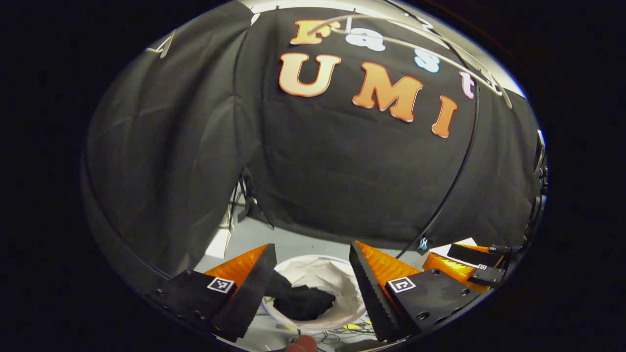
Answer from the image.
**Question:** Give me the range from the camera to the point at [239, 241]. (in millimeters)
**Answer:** approximately 897 millimeters

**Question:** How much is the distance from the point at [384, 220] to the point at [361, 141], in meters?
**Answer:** approximately 0.626 meters

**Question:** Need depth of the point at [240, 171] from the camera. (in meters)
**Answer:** approximately 0.955 meters

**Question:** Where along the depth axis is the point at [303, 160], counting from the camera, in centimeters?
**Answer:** approximately 89.2 centimeters

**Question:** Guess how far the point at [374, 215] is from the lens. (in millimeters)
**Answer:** approximately 963 millimeters

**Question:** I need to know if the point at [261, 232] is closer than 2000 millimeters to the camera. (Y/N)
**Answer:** Y

